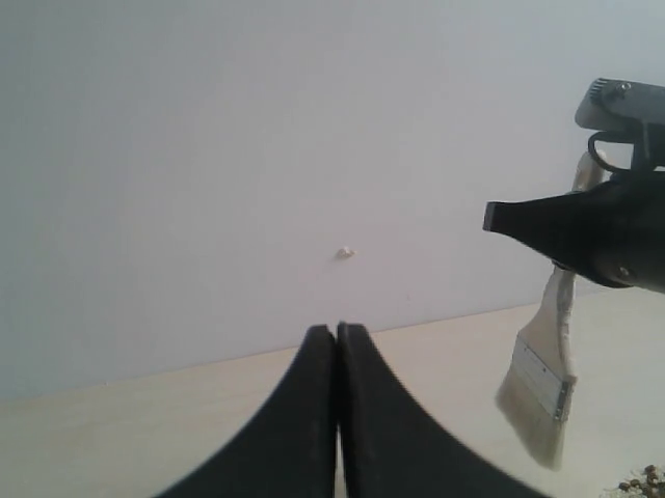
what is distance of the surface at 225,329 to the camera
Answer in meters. Around 0.777 meters.
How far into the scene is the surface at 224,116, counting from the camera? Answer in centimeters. Around 68.8 centimeters.
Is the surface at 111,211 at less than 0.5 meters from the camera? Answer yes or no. No.
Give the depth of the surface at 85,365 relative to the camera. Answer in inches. Around 29.8 inches.
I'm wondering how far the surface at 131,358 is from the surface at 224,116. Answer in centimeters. Around 38.5 centimeters.
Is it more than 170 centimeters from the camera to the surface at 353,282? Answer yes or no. No.
